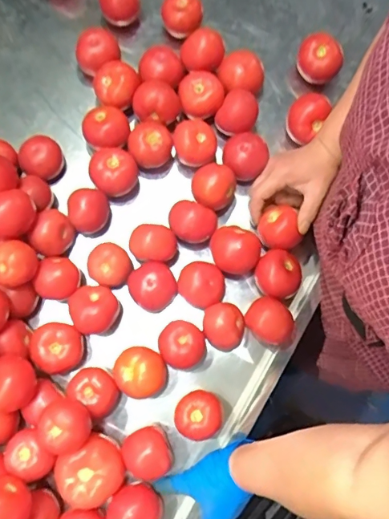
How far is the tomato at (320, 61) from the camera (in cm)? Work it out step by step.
Endpoints: (320, 31), (320, 85)
Physical span: about 8.0 cm
Span in the image = 85 - 31 = 54 px
Focal length: about 450 px
Distance = focal length * physical span / span in the image = 450 * 8.0 / 54 = 66.7 cm
